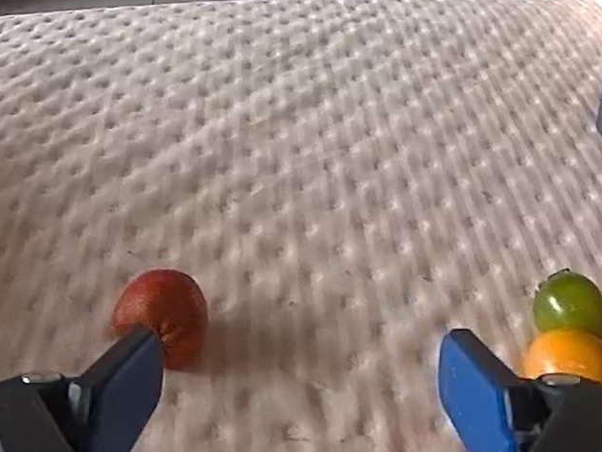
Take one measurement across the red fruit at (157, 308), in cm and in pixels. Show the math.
Physical size ≈ 3.2 cm
Endpoints: (125, 288), (205, 338)
Apparent size = √((205 − 125)² + (338 − 288)²) = 94 px
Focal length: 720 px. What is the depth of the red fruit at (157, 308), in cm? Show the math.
Distance from the camera = focal length × physical size ÷ apparent size = 720 × 3.2 ÷ 94 = 24.5 cm
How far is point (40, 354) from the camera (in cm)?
24.8
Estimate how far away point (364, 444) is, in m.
0.221
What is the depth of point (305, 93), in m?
0.403
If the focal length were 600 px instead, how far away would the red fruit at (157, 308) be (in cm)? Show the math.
Distance from the camera = focal length × physical size ÷ apparent size = 600 × 3.2 ÷ 94 = 20.4 cm
